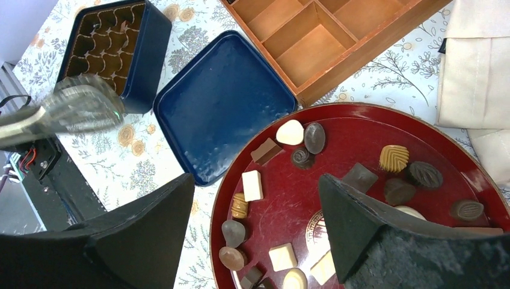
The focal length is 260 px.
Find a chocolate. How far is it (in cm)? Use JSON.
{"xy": [399, 189], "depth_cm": 25.8}
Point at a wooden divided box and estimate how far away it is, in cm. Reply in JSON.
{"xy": [317, 37], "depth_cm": 34.9}
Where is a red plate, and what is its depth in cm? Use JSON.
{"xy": [364, 126], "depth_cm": 30.1}
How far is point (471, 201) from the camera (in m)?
0.241
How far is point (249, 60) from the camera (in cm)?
38.5
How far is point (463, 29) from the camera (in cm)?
24.6
